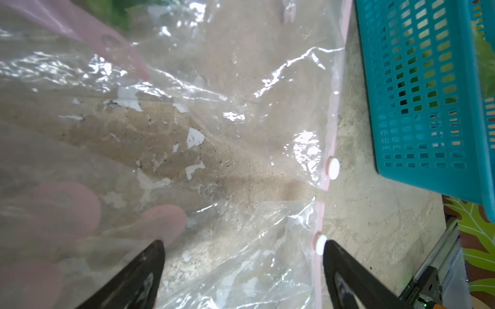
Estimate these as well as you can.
1. Looking down from my wrist, is the blue basket at (432, 117) off to my left?
nope
2. By how much should the gripper move forward to bring its tips level with the blue basket at (432, 117) (inches)? No need to be exact. Just the number.
5
